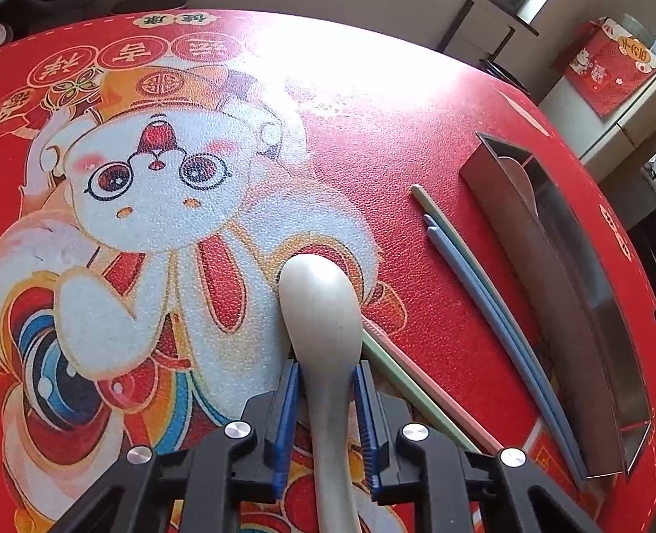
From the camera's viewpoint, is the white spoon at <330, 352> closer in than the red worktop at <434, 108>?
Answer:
Yep
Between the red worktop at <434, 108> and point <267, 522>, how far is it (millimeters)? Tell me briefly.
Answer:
Taking depth into account, point <267, 522> and the red worktop at <434, 108> are 370 mm apart.
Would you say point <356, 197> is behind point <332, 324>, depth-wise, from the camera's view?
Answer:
Yep
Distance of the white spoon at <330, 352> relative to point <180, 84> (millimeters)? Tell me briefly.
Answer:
Between point <180, 84> and the white spoon at <330, 352>, the distance is 219 mm.
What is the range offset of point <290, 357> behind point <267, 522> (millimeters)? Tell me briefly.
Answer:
Subtracting the depth of point <267, 522> from that of point <290, 357> gives 37 mm.
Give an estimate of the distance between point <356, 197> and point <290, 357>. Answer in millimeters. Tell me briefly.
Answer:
From point <356, 197> to point <290, 357> it is 105 mm.
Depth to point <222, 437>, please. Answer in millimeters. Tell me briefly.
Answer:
The depth of point <222, 437> is 71 mm.
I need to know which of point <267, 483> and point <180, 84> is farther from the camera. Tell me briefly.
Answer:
Of point <267, 483> and point <180, 84>, the one sitting further away is point <180, 84>.
